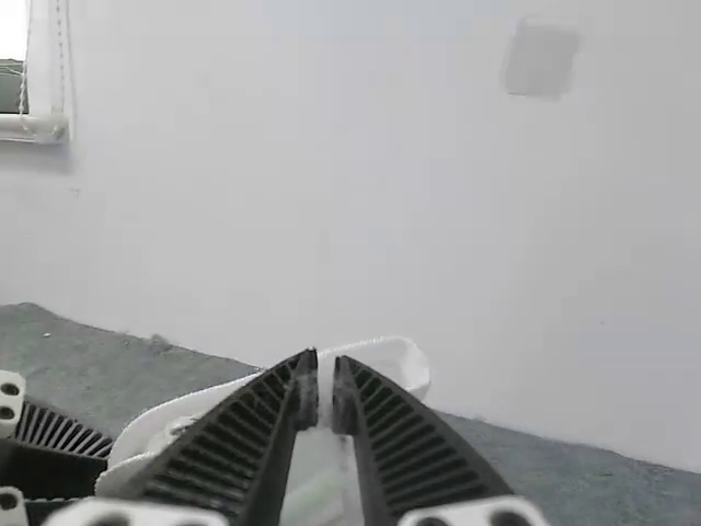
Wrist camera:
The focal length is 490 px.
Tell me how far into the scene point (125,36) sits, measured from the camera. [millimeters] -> 536 millimeters
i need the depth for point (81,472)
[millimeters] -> 169 millimeters
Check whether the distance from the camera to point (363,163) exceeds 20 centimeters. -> yes
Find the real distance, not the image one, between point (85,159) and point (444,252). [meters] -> 0.432 meters
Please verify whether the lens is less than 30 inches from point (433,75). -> yes
